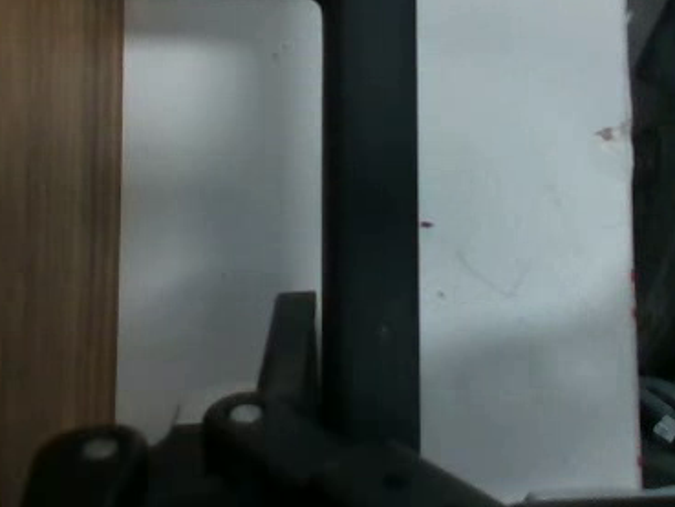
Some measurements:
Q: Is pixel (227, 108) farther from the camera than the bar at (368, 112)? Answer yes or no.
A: Yes
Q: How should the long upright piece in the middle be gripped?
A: Across its narrow width, from both sides.
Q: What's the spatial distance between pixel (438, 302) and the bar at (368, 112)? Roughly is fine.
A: 79 mm
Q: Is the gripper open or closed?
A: It's hard to tell from this view, because the gripper's parts are dark and its fingers can't both be made out clearly.
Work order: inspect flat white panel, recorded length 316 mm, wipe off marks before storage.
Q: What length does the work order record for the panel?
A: The work order records a length of 316 mm.
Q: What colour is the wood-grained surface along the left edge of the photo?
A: The wood-grained surface is brown.
